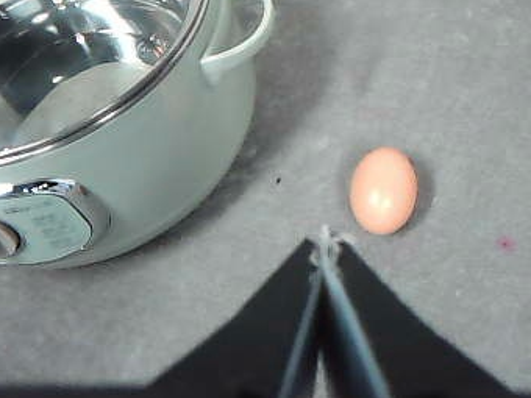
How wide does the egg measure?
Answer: 41mm
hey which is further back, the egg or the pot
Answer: the pot
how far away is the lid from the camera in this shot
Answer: 502mm
